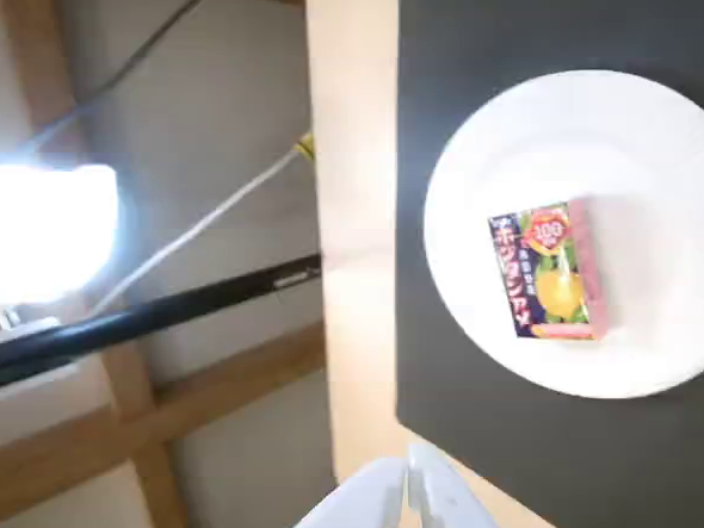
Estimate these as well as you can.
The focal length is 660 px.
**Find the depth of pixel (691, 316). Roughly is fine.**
276 mm

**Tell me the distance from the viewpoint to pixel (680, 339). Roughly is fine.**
283 mm

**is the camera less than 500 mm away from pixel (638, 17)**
Yes

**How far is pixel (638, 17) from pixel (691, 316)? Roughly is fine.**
144 mm

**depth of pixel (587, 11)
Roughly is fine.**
278 mm

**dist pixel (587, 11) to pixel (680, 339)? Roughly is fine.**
167 mm

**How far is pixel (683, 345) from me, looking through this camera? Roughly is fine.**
282 mm

